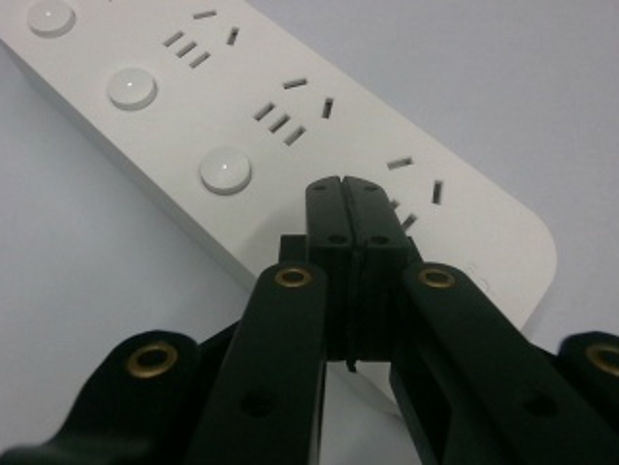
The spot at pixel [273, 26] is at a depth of 6 inches.
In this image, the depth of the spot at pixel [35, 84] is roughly 6 inches.
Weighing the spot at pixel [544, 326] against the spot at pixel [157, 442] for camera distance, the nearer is the spot at pixel [157, 442].
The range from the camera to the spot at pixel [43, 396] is 5 inches.
